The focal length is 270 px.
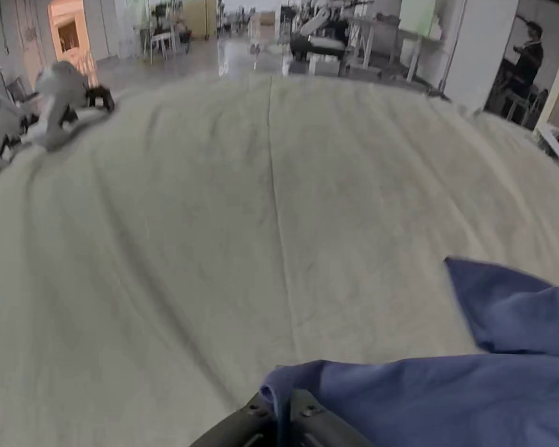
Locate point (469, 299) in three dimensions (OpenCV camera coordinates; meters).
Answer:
(0.136, 0.048, 0.154)

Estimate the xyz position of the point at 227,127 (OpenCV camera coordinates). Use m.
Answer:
(-0.064, -0.122, 0.322)

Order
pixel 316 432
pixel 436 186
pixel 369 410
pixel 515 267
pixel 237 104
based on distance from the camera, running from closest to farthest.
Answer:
pixel 316 432 → pixel 369 410 → pixel 515 267 → pixel 436 186 → pixel 237 104

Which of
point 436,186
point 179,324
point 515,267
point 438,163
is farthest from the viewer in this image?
point 438,163

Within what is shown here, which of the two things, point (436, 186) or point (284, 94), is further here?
point (284, 94)

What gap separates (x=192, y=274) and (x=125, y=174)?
0.16 metres

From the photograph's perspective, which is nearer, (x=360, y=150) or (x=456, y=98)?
(x=360, y=150)

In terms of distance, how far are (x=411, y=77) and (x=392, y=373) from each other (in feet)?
12.96

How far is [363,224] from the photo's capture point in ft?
0.66

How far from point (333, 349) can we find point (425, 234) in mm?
130

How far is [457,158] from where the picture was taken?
323mm

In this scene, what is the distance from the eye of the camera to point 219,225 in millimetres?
193

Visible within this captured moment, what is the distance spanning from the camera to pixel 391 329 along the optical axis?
13.9cm

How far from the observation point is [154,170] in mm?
250

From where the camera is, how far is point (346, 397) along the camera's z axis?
108 mm

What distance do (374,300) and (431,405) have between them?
7.2 cm

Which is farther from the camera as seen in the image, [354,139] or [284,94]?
[284,94]

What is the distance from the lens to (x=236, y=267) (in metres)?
0.17

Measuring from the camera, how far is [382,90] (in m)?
0.54

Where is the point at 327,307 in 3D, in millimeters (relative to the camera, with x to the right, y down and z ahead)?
(28, 48, 149)

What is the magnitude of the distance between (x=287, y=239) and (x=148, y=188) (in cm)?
13.8

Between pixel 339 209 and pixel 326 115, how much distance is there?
0.21 meters

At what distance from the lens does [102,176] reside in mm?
248
